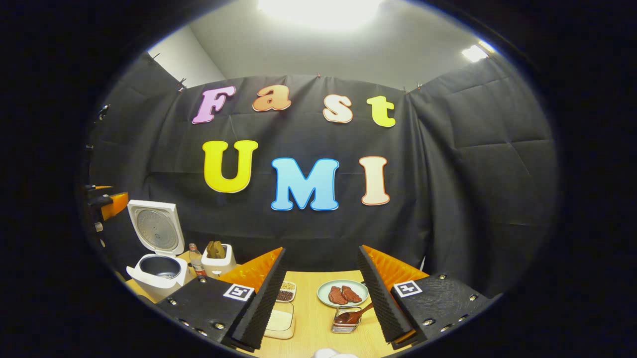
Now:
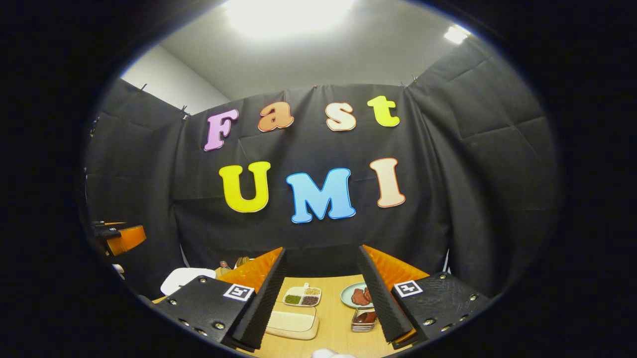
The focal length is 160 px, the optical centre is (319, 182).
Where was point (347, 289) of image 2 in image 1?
[324, 286]
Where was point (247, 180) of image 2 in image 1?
[231, 158]
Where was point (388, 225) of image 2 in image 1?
[369, 224]
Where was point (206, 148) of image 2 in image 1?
[194, 121]
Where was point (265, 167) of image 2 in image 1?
[251, 146]
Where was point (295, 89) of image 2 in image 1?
[298, 75]
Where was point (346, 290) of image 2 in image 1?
[322, 287]
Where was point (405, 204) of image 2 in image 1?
[389, 204]
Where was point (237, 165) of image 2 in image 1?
[223, 141]
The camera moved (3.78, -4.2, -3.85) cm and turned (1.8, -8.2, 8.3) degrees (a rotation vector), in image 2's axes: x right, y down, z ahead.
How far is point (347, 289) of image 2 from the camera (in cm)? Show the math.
In image 1: (324, 286)
Lens distortion: too large to triangulate
Estimated depth ~ 52.9 cm
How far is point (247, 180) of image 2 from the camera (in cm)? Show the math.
In image 1: (231, 158)
Lens distortion: too large to triangulate
Estimated depth ~ 84.8 cm
